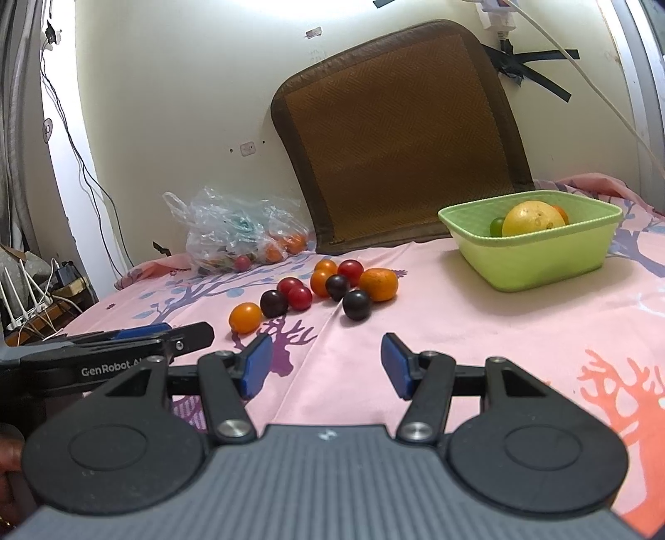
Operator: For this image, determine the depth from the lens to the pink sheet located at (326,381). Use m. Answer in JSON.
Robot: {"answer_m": 0.198}
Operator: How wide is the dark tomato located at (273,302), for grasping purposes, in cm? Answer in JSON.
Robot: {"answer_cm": 3.0}
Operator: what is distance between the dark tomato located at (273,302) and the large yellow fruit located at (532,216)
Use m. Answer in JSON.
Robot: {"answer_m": 0.266}
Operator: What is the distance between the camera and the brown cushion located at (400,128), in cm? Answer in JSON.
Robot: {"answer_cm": 45.1}
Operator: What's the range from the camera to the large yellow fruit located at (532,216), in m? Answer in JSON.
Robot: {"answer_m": 0.227}
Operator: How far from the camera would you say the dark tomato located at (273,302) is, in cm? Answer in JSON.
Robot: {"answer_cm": 31.8}
